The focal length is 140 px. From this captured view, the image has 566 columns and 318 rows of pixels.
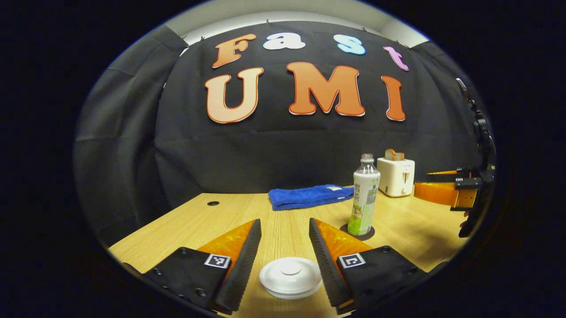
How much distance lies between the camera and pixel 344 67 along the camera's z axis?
0.520 m

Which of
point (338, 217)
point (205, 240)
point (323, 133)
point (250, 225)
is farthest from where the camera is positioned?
point (323, 133)

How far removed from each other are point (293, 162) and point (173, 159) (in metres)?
0.639

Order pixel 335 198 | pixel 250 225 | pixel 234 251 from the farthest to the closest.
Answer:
pixel 335 198
pixel 250 225
pixel 234 251

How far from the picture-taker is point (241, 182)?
67.5cm

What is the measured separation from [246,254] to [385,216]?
0.431 metres

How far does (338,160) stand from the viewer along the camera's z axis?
0.630m

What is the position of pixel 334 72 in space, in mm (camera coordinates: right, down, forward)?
(252, -500, 536)

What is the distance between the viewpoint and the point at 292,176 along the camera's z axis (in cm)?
66.4

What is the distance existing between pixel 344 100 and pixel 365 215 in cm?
56.3

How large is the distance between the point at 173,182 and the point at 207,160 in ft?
0.888

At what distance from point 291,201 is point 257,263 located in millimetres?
308

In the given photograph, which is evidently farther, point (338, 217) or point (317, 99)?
point (317, 99)

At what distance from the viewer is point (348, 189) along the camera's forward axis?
0.546 meters

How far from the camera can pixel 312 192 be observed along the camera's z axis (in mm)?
580

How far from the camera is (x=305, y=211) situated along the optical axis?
1.542 feet

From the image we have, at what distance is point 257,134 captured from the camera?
0.627 meters

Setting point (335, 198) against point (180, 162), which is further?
point (180, 162)

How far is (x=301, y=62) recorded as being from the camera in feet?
1.782

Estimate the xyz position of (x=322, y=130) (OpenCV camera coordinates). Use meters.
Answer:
(0.176, -0.157, 0.608)

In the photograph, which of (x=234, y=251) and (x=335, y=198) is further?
(x=335, y=198)

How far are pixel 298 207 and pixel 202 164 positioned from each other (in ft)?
1.724

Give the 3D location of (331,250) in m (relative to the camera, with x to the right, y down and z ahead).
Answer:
(0.036, 0.076, 0.083)
